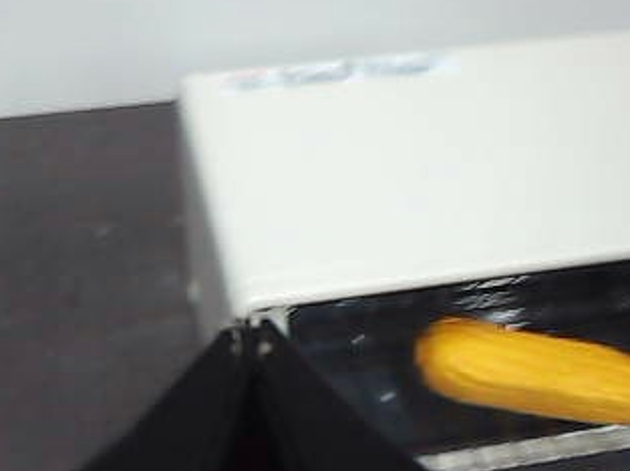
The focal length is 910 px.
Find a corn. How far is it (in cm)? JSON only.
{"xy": [546, 373], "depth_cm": 47.7}
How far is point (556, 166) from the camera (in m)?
0.48
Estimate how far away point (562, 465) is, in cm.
51.9
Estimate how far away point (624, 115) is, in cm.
51.4
